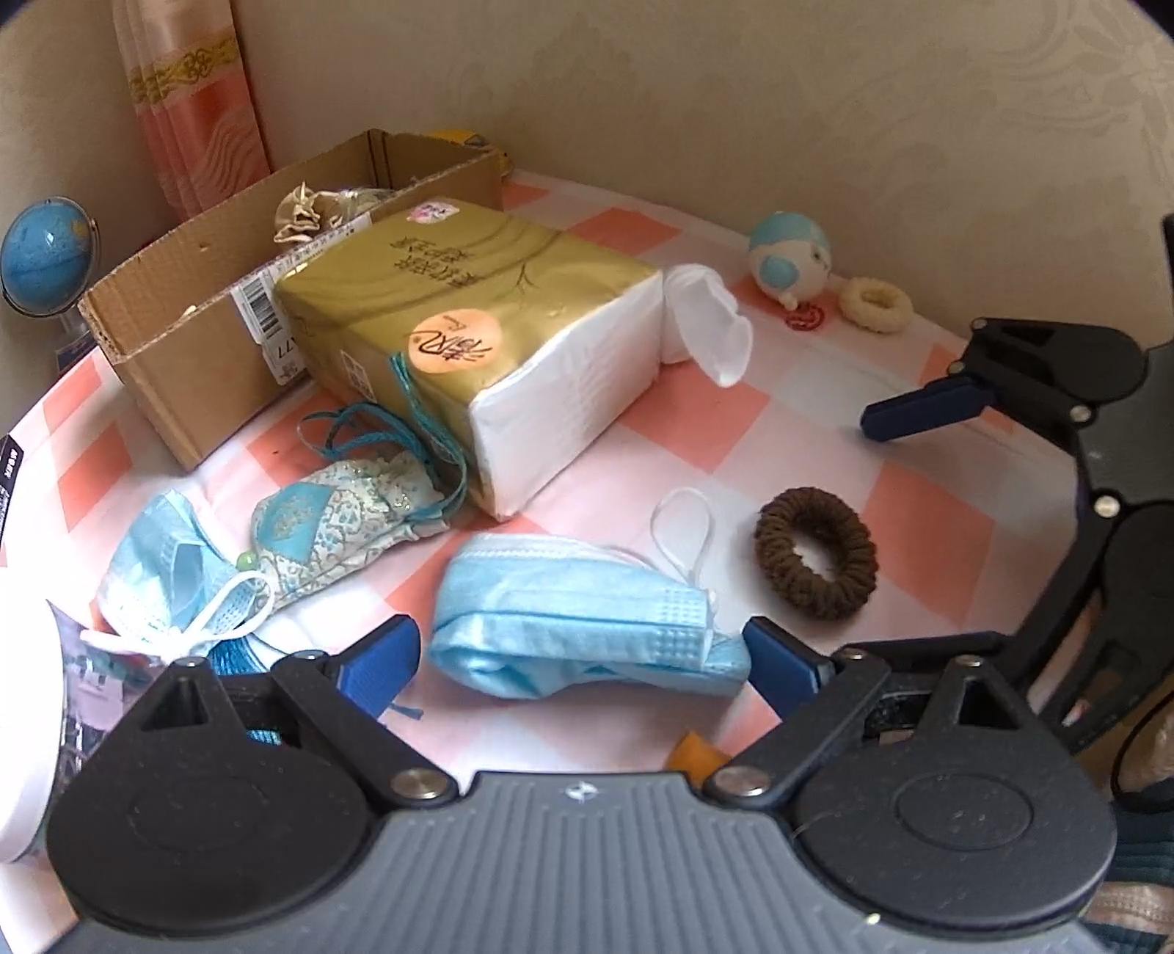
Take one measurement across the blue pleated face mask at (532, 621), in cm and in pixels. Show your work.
True span ≈ 6.9 cm
Endpoints: (434, 630), (714, 605)
Span in the image = √((714 − 434)² + (630 − 605)²) = 281 px
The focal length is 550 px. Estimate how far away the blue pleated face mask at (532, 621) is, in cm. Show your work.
Distance from the camera = focal length × true span ÷ span in the image = 550 × 6.9 ÷ 281 = 13.5 cm
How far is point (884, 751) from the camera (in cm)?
6.0
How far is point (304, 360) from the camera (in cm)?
22.8
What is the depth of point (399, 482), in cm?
17.5
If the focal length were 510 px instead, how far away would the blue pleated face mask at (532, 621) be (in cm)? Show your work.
Distance from the camera = focal length × true span ÷ span in the image = 510 × 6.9 ÷ 281 = 12.5 cm
